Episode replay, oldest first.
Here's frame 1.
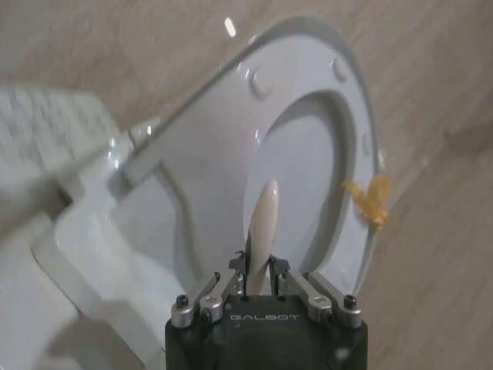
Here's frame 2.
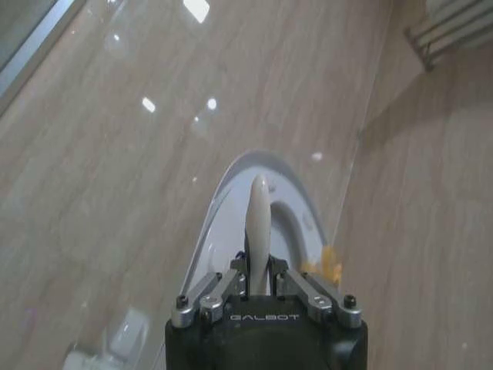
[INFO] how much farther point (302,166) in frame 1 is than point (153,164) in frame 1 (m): 0.106
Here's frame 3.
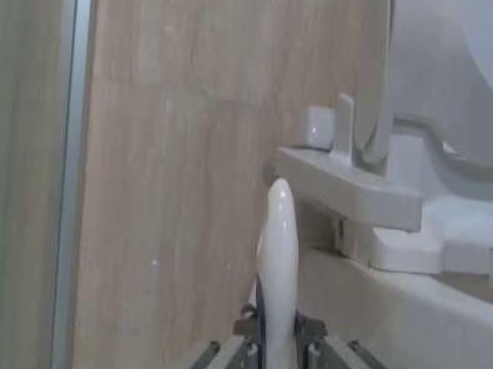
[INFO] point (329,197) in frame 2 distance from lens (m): 1.048
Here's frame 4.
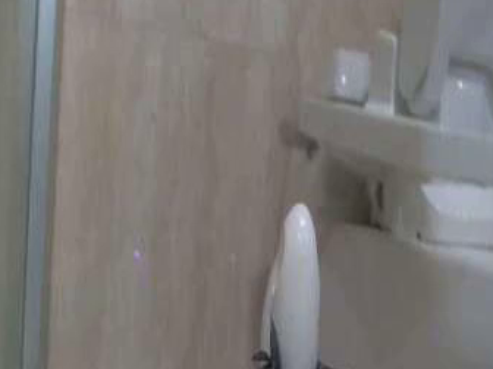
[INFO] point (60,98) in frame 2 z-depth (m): 0.575
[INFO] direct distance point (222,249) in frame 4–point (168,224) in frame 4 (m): 0.083
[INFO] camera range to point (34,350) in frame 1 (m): 0.227
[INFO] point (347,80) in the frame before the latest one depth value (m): 0.804
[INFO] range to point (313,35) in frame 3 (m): 0.788
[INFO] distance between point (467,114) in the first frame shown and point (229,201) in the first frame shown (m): 1.118
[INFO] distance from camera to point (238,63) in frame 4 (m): 0.714
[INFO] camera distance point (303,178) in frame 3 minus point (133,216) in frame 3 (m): -0.161
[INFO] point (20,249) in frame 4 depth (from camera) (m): 0.613
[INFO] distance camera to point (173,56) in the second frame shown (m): 0.735
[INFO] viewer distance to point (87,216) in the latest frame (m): 0.660
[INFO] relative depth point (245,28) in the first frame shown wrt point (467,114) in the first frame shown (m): -0.353
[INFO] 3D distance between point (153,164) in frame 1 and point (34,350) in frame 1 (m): 0.179
